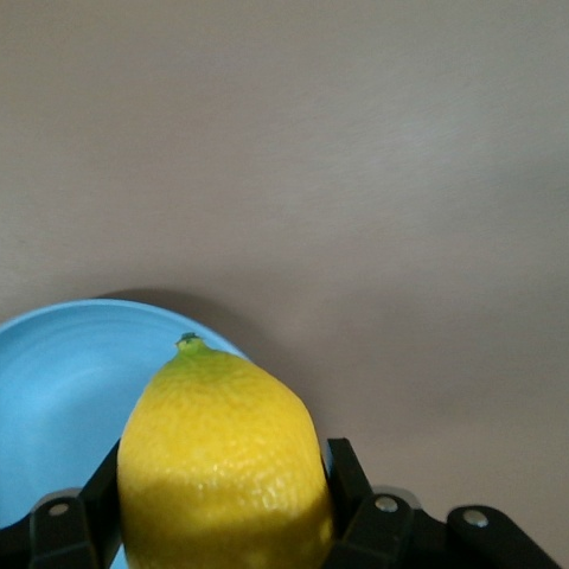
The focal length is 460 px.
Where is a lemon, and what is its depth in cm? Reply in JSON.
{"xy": [223, 485], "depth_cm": 10.7}
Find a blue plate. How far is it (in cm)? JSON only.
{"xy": [26, 414], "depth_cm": 24.5}
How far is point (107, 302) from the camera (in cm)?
22.4
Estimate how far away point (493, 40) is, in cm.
23.6
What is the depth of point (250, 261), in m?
0.25
